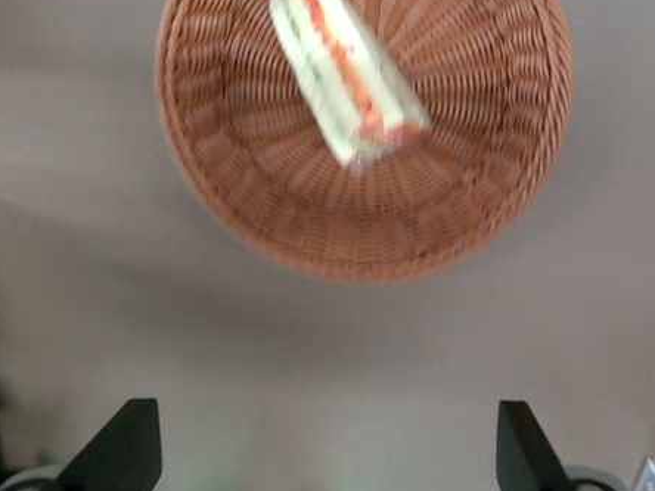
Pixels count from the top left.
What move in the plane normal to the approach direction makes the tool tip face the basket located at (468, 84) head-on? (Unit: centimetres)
Jog 8.5 cm to the right and 11.2 cm up.
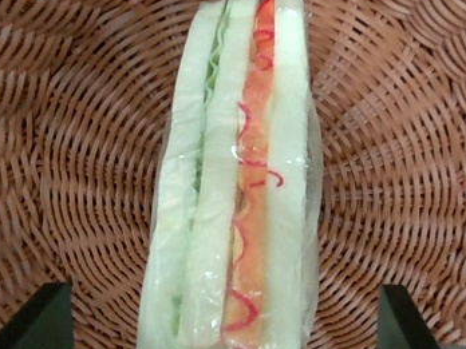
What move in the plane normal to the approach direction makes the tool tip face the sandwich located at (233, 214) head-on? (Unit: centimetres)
Jog 0.2 cm to the right and 2.4 cm up.
